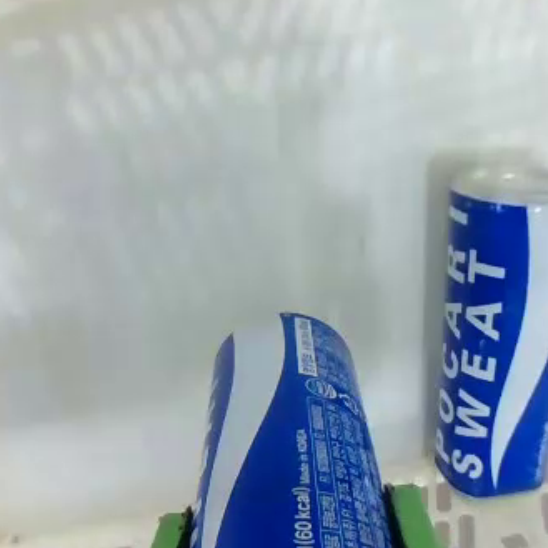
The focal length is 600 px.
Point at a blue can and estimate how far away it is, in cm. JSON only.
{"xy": [292, 508], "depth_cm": 11.9}
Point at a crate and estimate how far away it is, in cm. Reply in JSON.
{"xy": [44, 167], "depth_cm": 21.0}
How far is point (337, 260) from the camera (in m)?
0.243
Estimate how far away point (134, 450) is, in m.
0.268
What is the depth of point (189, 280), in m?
0.238
